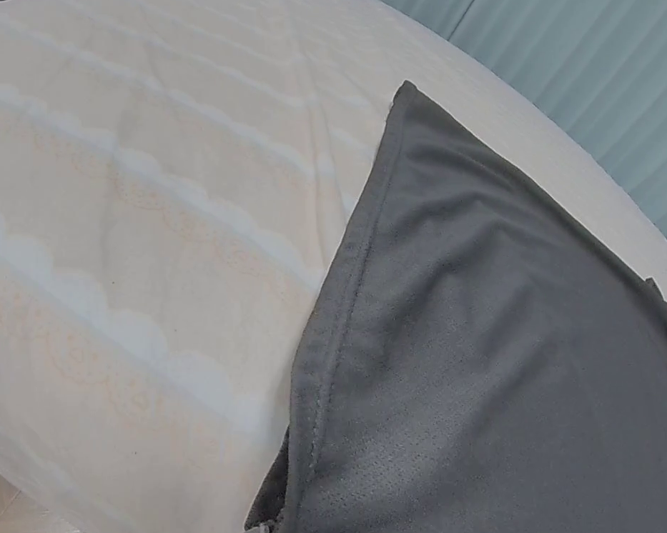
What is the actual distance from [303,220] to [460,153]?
19.7cm

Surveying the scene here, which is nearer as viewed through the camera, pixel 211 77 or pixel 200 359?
pixel 200 359

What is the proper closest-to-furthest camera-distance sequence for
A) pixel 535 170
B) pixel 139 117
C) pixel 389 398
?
pixel 389 398 < pixel 139 117 < pixel 535 170

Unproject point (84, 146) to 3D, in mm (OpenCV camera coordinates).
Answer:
(-124, -68, 164)

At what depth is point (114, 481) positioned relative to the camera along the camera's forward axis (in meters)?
0.10

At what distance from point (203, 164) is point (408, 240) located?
11.9cm

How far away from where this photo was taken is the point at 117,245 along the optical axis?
13.8 centimetres

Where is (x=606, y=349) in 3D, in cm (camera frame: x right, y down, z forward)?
(22.5, 5.6, 26.7)

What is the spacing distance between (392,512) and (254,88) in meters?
0.30

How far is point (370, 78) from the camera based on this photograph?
16.61 inches

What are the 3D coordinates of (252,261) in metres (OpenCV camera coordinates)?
(-0.036, -0.003, 0.164)

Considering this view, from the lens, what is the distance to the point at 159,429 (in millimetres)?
107

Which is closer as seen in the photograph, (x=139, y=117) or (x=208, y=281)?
(x=208, y=281)

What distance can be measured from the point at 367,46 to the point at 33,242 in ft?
1.82

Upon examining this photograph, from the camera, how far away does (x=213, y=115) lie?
0.23m

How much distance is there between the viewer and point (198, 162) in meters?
0.19

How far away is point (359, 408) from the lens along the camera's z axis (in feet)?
0.43

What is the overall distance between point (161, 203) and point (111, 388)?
0.295 ft

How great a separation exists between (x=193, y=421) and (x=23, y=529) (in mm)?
474

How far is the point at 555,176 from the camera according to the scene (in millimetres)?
576

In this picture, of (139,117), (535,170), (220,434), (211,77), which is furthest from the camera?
(535,170)

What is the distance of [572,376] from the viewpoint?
0.22m

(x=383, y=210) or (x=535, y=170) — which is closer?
(x=383, y=210)
